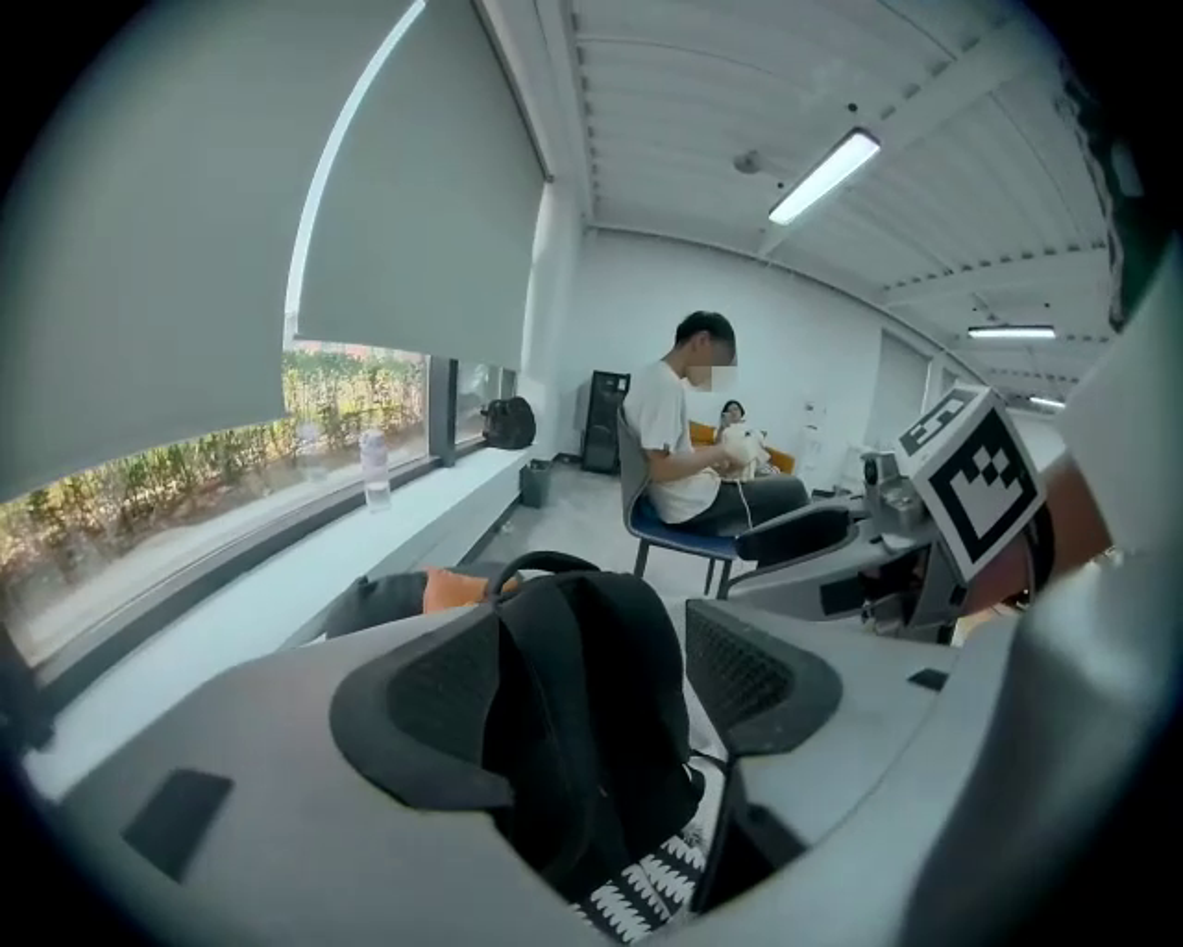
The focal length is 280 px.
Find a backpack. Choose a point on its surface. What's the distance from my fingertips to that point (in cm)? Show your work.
Where the fingertips would meet: at (611, 592), depth ≈ 11.0 cm
Backpack: at (511, 430), depth ≈ 209.8 cm
Ahead = object depth − fingertip depth = 209.8 − 11.0 = 198.8 cm
Right of the fingertips ≈ -63.8 cm
Down from the fingertips ≈ -32.3 cm
Distance = √(ahead² + right² + down²) = √(198.8² + (-63.8)² + (-32.3)²) = 211.3 cm
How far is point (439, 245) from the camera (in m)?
0.945
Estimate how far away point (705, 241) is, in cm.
287.2
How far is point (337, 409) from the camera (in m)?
0.849
